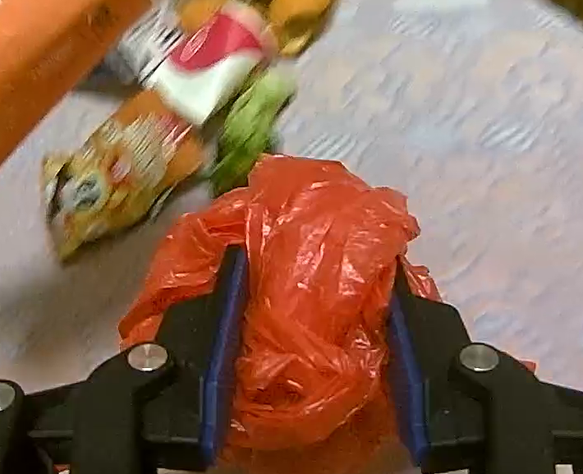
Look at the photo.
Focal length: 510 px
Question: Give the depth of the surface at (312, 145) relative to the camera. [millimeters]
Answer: around 271 millimeters

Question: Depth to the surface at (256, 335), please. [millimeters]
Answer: around 107 millimeters

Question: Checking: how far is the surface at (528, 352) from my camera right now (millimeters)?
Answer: around 174 millimeters

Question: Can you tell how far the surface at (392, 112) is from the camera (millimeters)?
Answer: around 268 millimeters

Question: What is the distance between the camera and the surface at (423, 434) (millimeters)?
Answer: around 71 millimeters

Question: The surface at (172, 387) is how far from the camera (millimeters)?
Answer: around 79 millimeters

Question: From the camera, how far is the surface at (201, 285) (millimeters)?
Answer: around 121 millimeters

